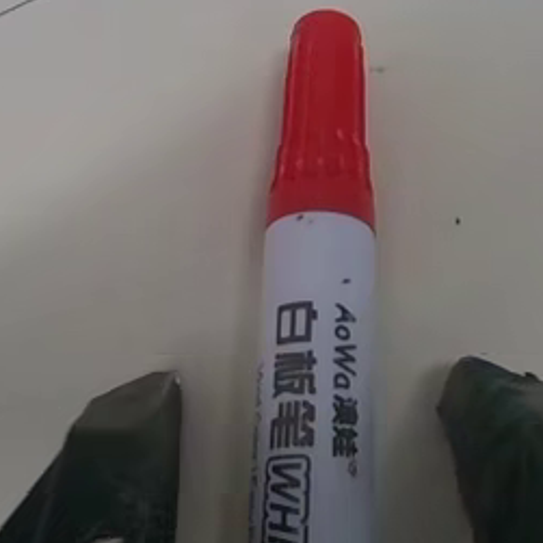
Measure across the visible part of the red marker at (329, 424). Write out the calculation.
Actual span ≈ 1.2 cm
Endpoints: (257, 424), (370, 425)
Span in pixels = √((370 − 257)² + (425 − 424)²) = 113 px
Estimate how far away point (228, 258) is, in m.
0.12
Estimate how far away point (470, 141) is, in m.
0.13
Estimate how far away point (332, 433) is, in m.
0.09
